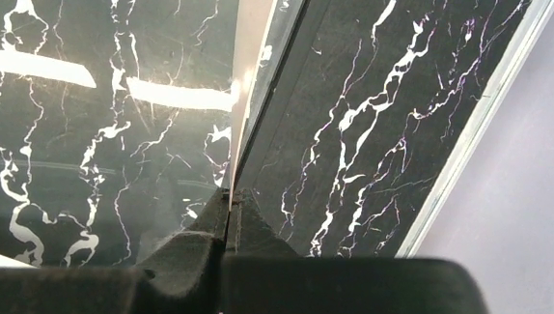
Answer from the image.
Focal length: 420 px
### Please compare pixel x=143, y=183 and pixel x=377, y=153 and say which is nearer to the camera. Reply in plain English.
Pixel x=143, y=183, it seems.

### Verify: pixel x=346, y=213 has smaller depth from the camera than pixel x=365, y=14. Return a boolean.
False

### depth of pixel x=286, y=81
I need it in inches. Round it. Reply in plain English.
About 13 in from the camera.

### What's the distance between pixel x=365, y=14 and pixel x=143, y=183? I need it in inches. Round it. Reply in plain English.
About 9 in, straight-line.

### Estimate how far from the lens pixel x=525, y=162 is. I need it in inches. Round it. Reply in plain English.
About 18 in.

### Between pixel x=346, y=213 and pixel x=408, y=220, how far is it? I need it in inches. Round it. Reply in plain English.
They're about 3 in apart.

